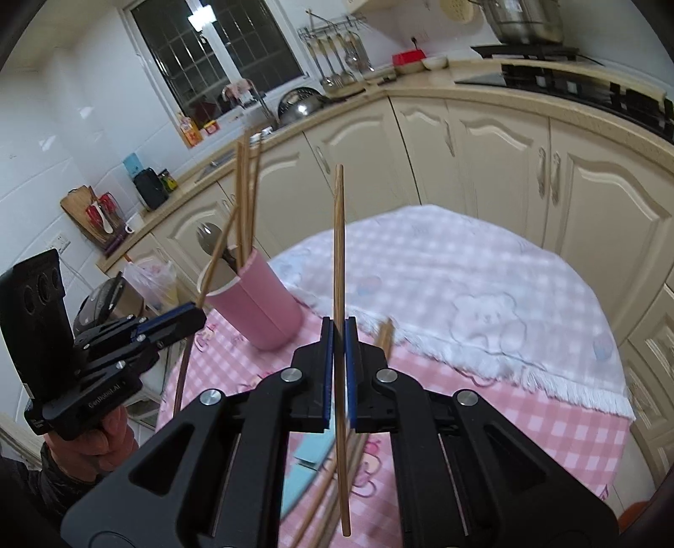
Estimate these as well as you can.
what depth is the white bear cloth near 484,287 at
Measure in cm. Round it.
24

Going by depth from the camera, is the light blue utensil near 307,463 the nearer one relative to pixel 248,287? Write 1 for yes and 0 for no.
1

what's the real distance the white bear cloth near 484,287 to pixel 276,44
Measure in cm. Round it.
181

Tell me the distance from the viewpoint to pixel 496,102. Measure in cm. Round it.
50

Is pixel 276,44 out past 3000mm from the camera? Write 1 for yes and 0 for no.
0

